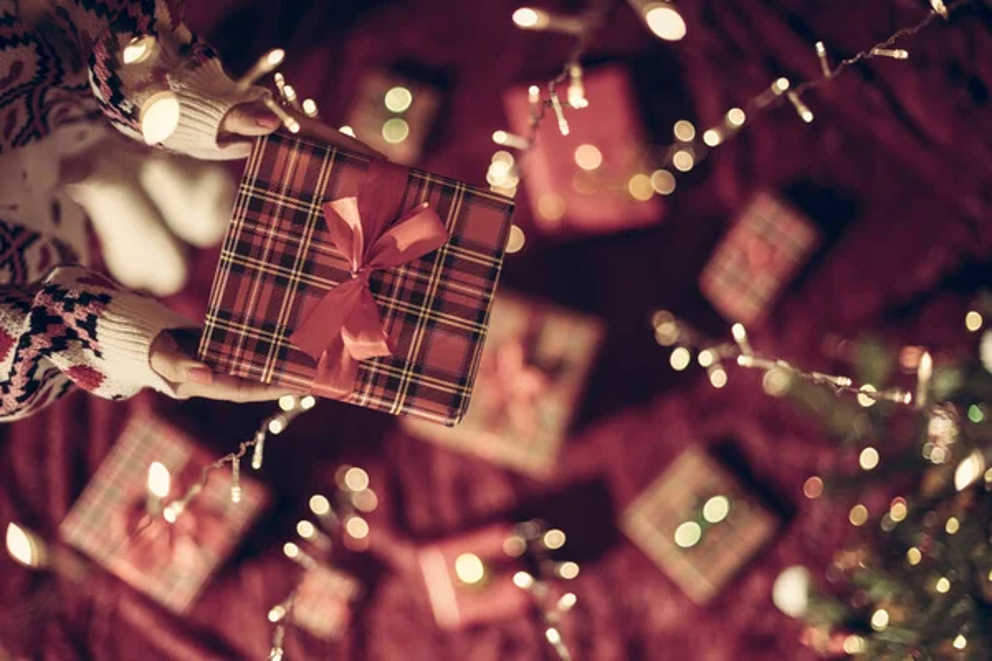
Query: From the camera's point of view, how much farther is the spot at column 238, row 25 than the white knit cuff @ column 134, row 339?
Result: The front-to-back separation from the white knit cuff @ column 134, row 339 back to the spot at column 238, row 25 is 0.34 metres.
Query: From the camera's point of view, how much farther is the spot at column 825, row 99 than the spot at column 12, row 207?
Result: The front-to-back separation from the spot at column 12, row 207 back to the spot at column 825, row 99 is 0.28 metres.
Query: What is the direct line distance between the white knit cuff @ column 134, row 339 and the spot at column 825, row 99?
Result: The direct distance between the white knit cuff @ column 134, row 339 and the spot at column 825, row 99 works out to 0.77 metres.
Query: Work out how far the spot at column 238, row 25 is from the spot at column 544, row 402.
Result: distance from the spot at column 238, row 25 to the spot at column 544, row 402 is roughly 0.52 metres
